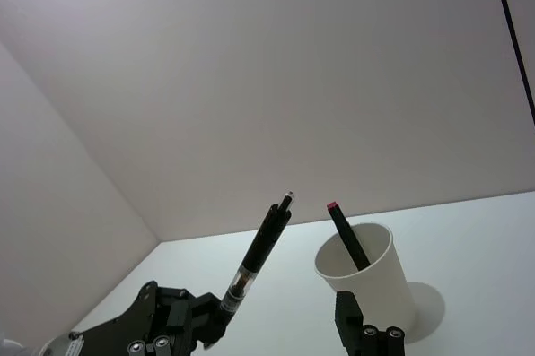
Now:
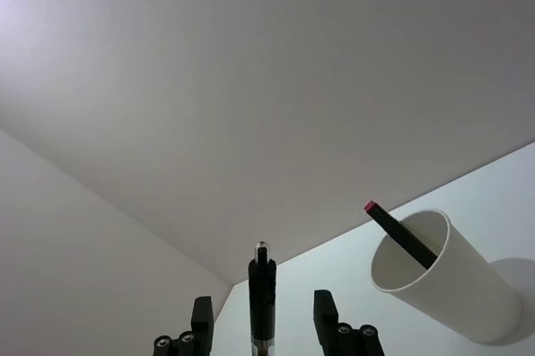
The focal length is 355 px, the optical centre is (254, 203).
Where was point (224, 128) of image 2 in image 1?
[216, 92]
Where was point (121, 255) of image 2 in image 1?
[60, 176]
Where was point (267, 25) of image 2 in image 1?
[296, 17]
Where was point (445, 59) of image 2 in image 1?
[427, 109]
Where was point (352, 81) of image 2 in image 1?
[347, 96]
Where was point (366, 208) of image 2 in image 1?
[328, 206]
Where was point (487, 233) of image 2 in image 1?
[407, 258]
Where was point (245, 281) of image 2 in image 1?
[178, 240]
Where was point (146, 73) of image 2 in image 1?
[161, 9]
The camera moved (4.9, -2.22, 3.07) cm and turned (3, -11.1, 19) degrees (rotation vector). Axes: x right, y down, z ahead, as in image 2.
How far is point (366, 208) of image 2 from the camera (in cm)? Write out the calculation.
Same point in image 1: (328, 206)
Lens distortion: small
Corrected for the turn = (328, 206) rotated by (-3, 11.1, -19) degrees = (402, 187)
Disparity in x = 402 - 366 = 36 px
Pixels from centre = 402 - 254 = 148 px
Depth = (focal length · move right - pixels from centre · move ahead) / disparity = (355 · 4.9 - 148 · 3.07) / 36 = (1739.5 - 454.36) / 36 = 1285.14 / 36 = 35.7 cm
